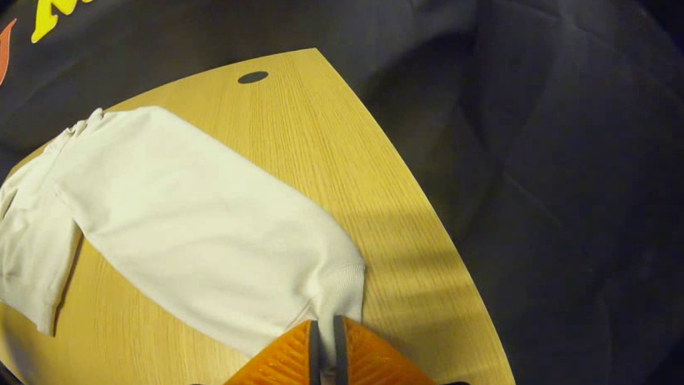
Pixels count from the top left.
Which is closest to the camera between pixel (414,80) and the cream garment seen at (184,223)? The cream garment seen at (184,223) is closer to the camera.
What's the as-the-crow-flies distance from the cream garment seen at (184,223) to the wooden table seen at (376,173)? Roughly 16.4 centimetres in a straight line.
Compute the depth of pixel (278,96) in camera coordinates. Maybe 32.7 centimetres.
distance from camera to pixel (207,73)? Looks like 46.4 centimetres.
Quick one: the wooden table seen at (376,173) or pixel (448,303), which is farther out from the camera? The wooden table seen at (376,173) is further away.
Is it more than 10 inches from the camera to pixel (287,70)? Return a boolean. true
